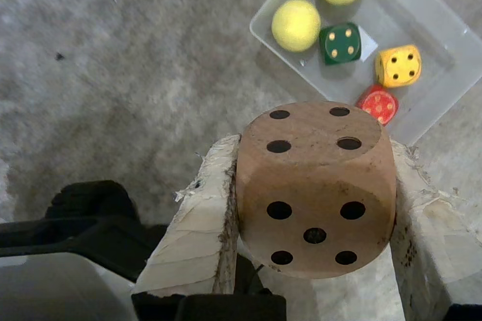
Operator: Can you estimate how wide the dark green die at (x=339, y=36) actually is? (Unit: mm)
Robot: 53 mm
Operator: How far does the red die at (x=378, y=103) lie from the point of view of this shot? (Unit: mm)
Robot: 423 mm
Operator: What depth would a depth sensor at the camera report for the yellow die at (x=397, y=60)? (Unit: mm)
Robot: 406 mm
